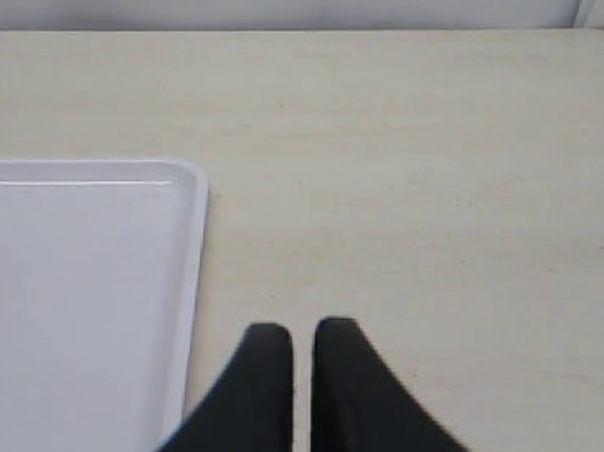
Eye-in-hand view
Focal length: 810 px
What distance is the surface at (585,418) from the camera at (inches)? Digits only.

13.6

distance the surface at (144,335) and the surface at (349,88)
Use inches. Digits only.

11.0

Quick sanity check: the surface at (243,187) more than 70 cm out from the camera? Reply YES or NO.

NO

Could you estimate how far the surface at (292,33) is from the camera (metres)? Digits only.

0.666

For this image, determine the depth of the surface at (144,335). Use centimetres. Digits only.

37.6

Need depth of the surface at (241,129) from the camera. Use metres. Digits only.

0.535

